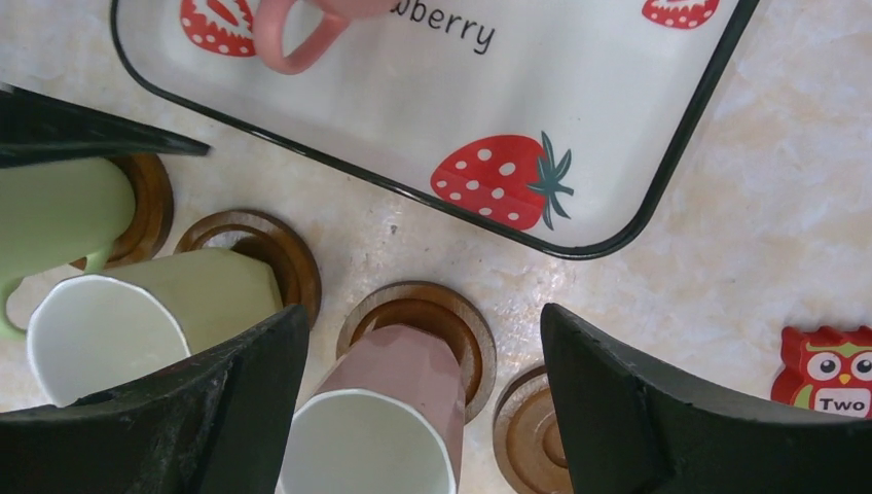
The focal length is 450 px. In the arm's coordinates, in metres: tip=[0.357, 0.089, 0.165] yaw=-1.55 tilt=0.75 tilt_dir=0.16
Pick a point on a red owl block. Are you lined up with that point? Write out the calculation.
Red owl block: pixel (825, 378)
Where the gripper would land if lowered vertically: (456, 252)
Error right in the image ~ 0.222 m
Error up in the image ~ -0.067 m
Image right, in the arm's axes = (cos(yaw), sin(yaw)) = (cos(-1.55), sin(-1.55)) = (0.021, -1.000)
Image up, in the arm's axes = (-sin(yaw), cos(yaw)) = (1.000, 0.021)
Move = error right * image right + error up * image up = 0.222 * (0.021, -1.000) + (-0.067) * (1.000, 0.021) = (-0.062, -0.223) m
Target = tip + move = (0.357, 0.089) + (-0.062, -0.223) = (0.295, -0.134) m
Length of the move = sqrt((-0.062)**2 + (-0.223)**2) = 0.231 m
Lined up (within 0.02 m)? 0.231 >= 0.02, so no
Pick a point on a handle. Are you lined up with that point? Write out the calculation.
Handle: pixel (270, 33)
Where the gripper would land if lowered vertically: (456, 252)
Error right in the image ~ -0.076 m
Error up in the image ~ 0.108 m
Image right, in the arm's axes = (cos(yaw), sin(yaw)) = (cos(-1.55), sin(-1.55)) = (0.021, -1.000)
Image up, in the arm's axes = (-sin(yaw), cos(yaw)) = (1.000, 0.021)
Move = error right * image right + error up * image up = -0.076 * (0.021, -1.000) + 0.108 * (1.000, 0.021) = (0.106, 0.078) m
Target = tip + move = (0.357, 0.089) + (0.106, 0.078) = (0.463, 0.167) m
Length of the move = sqrt(0.106**2 + 0.078**2) = 0.132 m
Lined up (within 0.02 m)? 0.132 >= 0.02, so no
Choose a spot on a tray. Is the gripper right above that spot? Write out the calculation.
Tray: pixel (510, 108)
Where the gripper would land if lowered vertically: (456, 252)
Error right in the image ~ 0.032 m
Error up in the image ~ 0.090 m
Image right, in the arm's axes = (cos(yaw), sin(yaw)) = (cos(-1.55), sin(-1.55)) = (0.021, -1.000)
Image up, in the arm's axes = (-sin(yaw), cos(yaw)) = (1.000, 0.021)
Move = error right * image right + error up * image up = 0.032 * (0.021, -1.000) + 0.090 * (1.000, 0.021) = (0.091, -0.030) m
Target = tip + move = (0.357, 0.089) + (0.091, -0.030) = (0.448, 0.059) m
Length of the move = sqrt(0.091**2 + (-0.030)**2) = 0.096 m
Lined up (within 0.02 m)? 0.096 >= 0.02, so no
